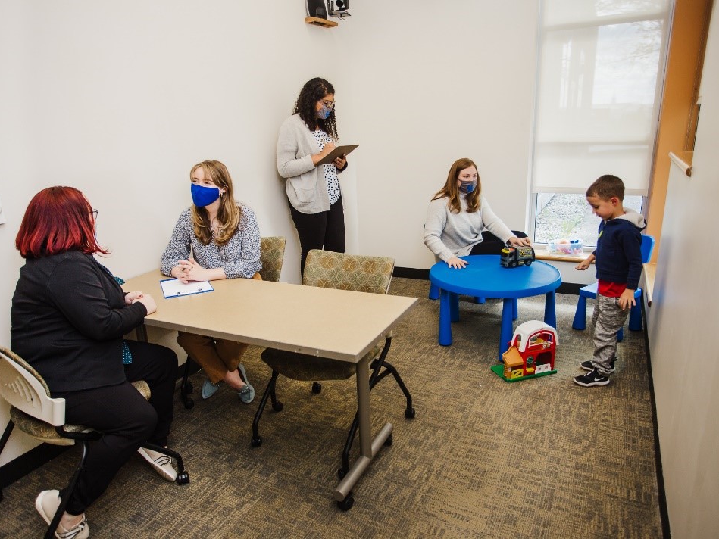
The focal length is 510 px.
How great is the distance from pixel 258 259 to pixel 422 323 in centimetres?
150

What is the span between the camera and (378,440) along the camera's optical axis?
2.29 metres

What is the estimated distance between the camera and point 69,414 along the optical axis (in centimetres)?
184

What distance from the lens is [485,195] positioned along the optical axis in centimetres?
436

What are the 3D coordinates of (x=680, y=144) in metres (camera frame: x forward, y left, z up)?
(3.64, -2.32, 0.91)

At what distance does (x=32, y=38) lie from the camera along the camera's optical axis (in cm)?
217

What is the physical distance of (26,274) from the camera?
1.82 m

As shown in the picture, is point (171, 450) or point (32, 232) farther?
point (171, 450)

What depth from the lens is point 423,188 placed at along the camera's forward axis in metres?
4.64

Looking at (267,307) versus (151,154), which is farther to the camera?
(151,154)

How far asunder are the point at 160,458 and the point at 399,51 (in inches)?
145

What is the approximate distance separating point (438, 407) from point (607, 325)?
1044 millimetres

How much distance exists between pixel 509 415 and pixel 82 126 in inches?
99.4

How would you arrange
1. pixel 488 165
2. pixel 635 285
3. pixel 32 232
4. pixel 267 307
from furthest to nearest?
1. pixel 488 165
2. pixel 635 285
3. pixel 267 307
4. pixel 32 232

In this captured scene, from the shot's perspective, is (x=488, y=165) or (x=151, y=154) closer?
(x=151, y=154)

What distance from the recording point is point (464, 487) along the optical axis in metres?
2.08

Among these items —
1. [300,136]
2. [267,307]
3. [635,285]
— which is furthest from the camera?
[300,136]

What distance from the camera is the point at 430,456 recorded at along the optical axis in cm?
228

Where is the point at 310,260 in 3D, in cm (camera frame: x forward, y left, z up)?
(262, 25, 5)

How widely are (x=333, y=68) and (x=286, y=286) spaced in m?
2.64

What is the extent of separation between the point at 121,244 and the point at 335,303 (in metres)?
1.26

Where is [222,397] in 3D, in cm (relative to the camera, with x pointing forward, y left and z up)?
(287, 77, -73)

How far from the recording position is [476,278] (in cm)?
317
